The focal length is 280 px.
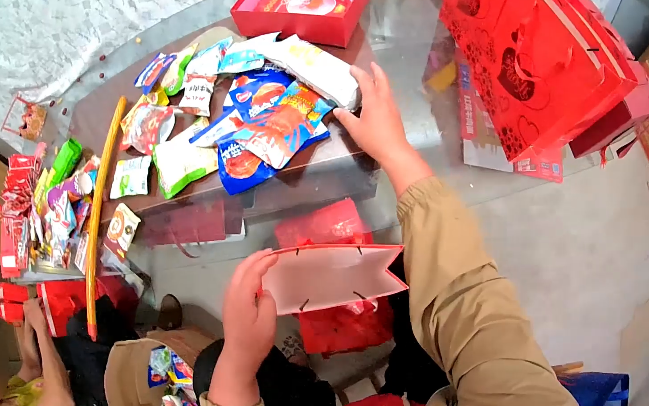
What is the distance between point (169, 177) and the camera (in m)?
0.456

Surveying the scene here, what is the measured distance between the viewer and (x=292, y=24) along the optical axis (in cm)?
50.6

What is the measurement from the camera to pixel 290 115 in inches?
17.34

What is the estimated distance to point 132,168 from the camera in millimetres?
499

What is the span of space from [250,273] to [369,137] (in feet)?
0.812

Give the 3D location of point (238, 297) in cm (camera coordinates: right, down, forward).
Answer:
(-10.2, 11.3, 30.5)

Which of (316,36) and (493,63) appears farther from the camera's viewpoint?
(316,36)

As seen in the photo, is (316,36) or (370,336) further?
(370,336)

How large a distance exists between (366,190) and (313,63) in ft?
1.655

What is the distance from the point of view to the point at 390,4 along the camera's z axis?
1.035 meters

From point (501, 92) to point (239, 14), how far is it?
56.6 centimetres

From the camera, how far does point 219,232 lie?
0.725 m

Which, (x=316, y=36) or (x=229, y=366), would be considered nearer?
(x=229, y=366)

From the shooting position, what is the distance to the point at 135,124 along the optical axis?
1.660 ft

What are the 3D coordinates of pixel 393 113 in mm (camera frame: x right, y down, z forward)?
(107, -138, 401)

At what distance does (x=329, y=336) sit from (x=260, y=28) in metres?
0.708

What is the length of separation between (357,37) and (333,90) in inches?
9.56

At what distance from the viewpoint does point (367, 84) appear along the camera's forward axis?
38.8cm

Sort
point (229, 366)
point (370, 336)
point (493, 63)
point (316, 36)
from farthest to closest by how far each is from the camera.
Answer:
point (370, 336), point (316, 36), point (493, 63), point (229, 366)

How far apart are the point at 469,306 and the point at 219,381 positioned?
1.039ft

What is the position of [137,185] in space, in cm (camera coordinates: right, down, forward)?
(-39.8, -3.3, 48.5)

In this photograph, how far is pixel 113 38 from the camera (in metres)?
0.646

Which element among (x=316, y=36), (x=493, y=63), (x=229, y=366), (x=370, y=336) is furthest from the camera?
(x=370, y=336)
